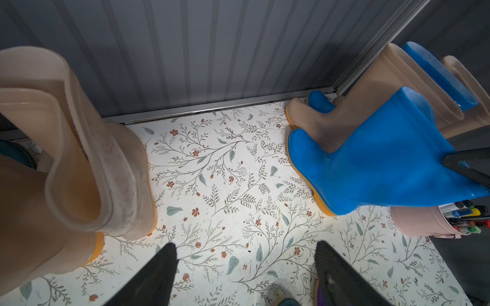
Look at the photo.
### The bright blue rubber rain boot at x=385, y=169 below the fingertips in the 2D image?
no

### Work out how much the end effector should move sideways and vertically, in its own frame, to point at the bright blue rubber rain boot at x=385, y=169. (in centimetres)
right by 24.0 centimetres, down by 6.8 centimetres

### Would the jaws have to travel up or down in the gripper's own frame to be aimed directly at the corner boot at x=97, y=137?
up

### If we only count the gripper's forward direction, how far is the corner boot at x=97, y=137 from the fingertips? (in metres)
about 0.072 metres

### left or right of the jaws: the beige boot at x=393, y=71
right

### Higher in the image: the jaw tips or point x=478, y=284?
the jaw tips

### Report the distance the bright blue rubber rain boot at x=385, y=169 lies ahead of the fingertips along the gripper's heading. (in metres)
about 0.186 metres

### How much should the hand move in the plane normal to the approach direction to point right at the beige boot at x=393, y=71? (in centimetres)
right by 27.4 centimetres, up by 7.0 centimetres

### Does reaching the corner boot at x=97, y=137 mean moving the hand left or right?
left

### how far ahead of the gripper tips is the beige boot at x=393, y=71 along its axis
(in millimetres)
about 281 millimetres

